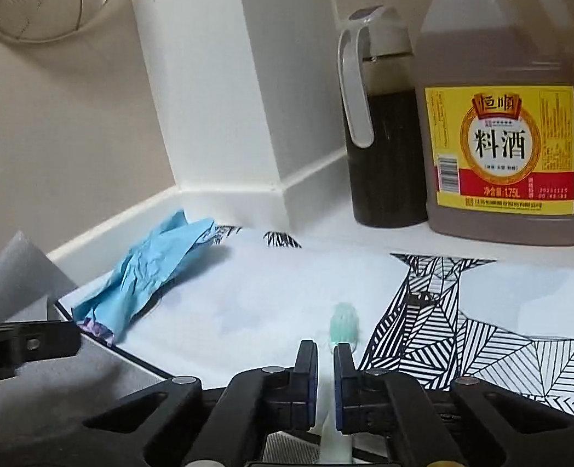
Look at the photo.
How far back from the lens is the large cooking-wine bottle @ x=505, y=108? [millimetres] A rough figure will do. 245 millimetres.
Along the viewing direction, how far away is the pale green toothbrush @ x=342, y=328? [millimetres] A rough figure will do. 217 millimetres.
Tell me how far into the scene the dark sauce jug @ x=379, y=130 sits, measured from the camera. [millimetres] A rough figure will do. 322 millimetres.
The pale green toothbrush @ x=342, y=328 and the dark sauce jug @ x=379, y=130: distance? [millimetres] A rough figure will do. 176 millimetres.
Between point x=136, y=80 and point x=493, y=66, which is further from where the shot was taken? Point x=136, y=80.
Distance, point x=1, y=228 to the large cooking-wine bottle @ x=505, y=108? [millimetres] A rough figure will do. 408 millimetres.
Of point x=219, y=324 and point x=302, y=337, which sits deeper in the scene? Point x=219, y=324.
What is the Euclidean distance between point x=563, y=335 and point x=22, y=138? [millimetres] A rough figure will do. 413 millimetres.
